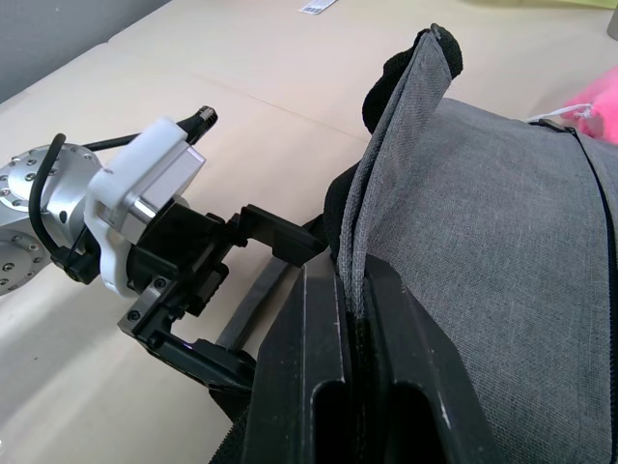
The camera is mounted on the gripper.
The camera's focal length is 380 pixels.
If I'm looking through this camera, how far away is the point at (578, 94)?
318 mm
need distance the point at (303, 238) to the point at (353, 300)
133 mm
Could you figure out which of the point at (89, 171) and the point at (369, 206) is farther away?
The point at (89, 171)
Is it more than 150 mm from the camera to the point at (343, 249)? Reply YES or NO.
NO
What's the camera's distance to the point at (303, 238)?
208 mm
